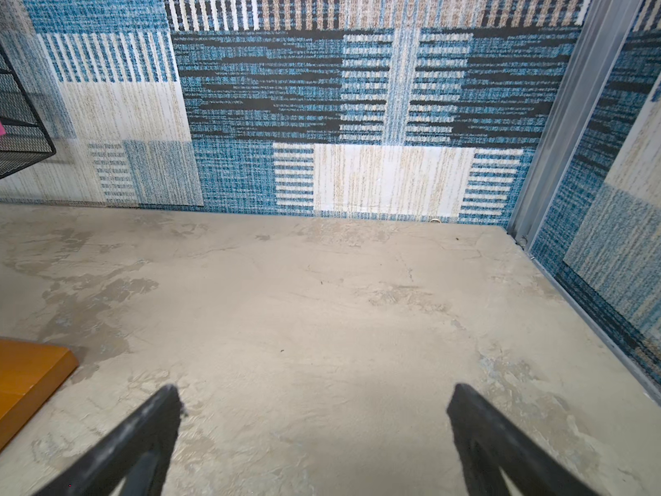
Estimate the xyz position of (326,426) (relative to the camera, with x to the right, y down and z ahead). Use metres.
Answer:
(-0.004, 0.123, 0.207)

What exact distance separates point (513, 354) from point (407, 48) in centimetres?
37.6

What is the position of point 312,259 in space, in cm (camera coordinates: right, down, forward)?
(-2.5, 1.4, 37.5)

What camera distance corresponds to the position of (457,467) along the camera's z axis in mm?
192

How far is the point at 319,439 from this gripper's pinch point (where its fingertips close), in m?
0.131

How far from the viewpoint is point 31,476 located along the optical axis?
171mm

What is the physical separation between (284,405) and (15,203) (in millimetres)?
713

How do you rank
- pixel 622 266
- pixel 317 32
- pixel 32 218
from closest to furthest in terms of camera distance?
1. pixel 622 266
2. pixel 317 32
3. pixel 32 218

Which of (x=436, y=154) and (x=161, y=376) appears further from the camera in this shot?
(x=436, y=154)

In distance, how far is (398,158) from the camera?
0.462 m

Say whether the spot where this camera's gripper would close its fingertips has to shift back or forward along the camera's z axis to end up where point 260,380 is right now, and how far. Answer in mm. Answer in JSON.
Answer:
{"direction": "forward", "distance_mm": 139}

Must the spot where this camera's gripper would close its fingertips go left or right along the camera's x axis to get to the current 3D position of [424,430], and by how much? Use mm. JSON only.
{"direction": "right", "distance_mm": 74}

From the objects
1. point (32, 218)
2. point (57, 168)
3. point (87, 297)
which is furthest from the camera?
point (57, 168)

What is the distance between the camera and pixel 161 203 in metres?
0.522

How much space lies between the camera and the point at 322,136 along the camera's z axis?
0.453 m

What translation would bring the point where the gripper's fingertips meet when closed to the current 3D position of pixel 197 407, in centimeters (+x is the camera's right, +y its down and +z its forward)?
(-9.7, 6.6, 11.7)

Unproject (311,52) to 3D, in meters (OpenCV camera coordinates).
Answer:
(-0.028, -0.264, 0.397)

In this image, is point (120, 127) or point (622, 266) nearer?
point (622, 266)

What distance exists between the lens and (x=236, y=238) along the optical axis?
0.413 meters

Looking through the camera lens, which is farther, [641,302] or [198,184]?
[198,184]

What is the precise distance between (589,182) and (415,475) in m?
0.407

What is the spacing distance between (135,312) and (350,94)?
1.288 feet

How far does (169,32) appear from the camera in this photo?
0.390 meters

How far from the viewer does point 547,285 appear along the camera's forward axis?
0.349 m

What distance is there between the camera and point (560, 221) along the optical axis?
430 millimetres

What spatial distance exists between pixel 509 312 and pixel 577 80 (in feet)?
1.019

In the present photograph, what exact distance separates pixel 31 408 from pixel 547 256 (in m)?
0.622
